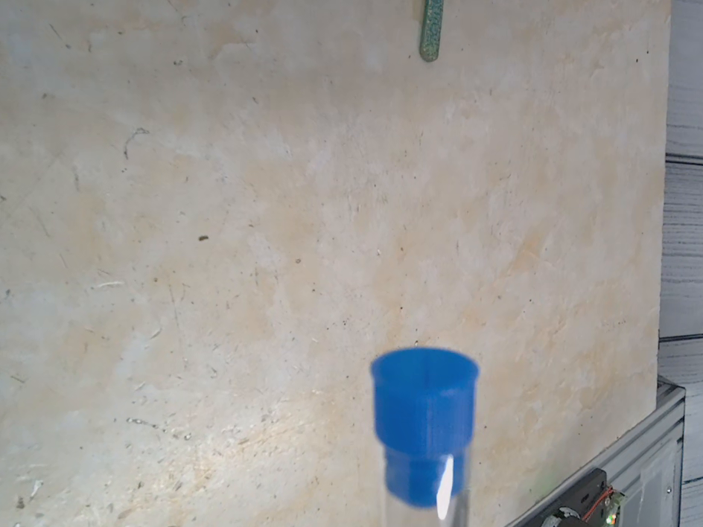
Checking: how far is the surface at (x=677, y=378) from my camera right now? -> 658 millimetres
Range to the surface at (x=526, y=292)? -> 438 millimetres
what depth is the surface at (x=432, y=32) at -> 350 millimetres
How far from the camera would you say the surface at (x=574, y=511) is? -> 498 millimetres
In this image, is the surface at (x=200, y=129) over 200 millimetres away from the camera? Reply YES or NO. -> YES
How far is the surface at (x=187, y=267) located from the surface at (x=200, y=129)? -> 69 millimetres
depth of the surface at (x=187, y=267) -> 280 millimetres
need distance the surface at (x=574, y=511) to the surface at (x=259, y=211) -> 449 millimetres
